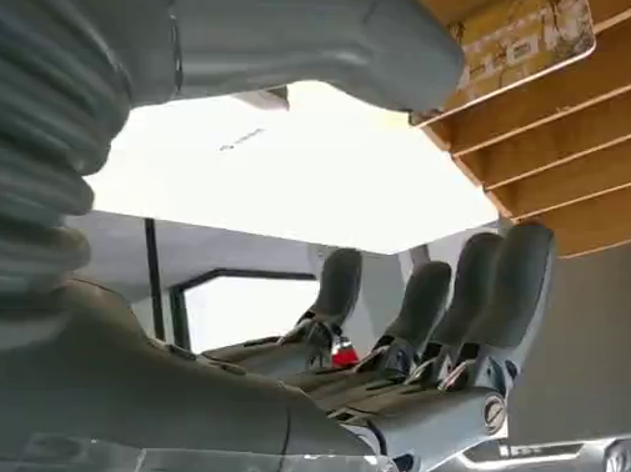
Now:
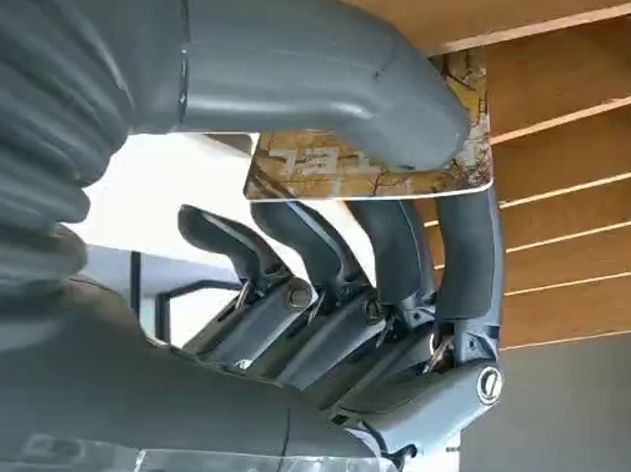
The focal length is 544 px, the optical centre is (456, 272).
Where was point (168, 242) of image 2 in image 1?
[208, 211]
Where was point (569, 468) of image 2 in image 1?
[624, 376]
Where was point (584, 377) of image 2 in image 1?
[630, 292]
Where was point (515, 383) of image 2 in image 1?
[563, 306]
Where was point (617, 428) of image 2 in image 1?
out of view
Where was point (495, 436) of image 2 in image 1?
[549, 356]
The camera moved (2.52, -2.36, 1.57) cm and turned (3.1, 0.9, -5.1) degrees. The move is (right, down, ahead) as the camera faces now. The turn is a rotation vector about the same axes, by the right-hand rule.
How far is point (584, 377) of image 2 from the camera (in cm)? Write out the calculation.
In image 1: (630, 292)
Lens distortion: small
Corrected for the turn = (630, 292) rotated by (-3.1, -0.9, 5.1) degrees = (618, 336)
Shift in y = 336 - 377 = -41 px
Pixels from centre = 336 - 272 = 64 px
Depth = (focal length * move down - pixels from centre * move ahead) / shift = (544 * (-2.36) - 64 * 1.57) / (-41) = (-1283.84 - 100.48) / (-41) = -1384.32 / (-41) = 33.8 cm
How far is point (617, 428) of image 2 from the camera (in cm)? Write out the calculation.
In image 1: out of view, so can't triangulate
Depth by eye: about 30.5 cm
